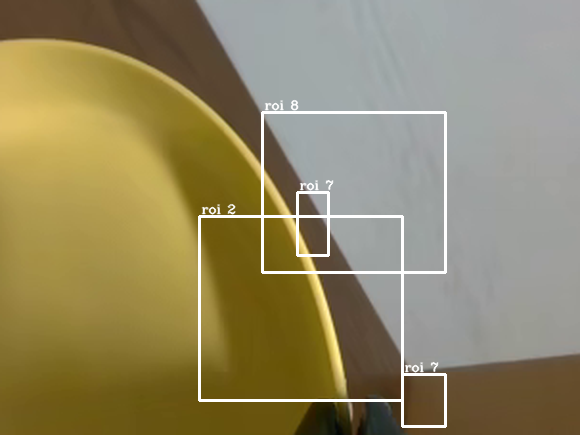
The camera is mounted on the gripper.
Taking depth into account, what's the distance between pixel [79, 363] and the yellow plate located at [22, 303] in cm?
1.9
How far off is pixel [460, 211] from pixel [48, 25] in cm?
47.0
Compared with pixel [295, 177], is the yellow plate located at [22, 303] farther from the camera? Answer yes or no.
no
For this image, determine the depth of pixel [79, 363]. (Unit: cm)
14.4
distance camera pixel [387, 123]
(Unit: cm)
64.3
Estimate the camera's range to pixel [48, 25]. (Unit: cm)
42.4
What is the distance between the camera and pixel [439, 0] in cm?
53.8
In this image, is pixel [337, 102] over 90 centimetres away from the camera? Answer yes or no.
no
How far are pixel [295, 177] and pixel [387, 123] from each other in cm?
13.0
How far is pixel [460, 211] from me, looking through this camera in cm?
70.7
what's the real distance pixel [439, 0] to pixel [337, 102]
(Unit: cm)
14.7
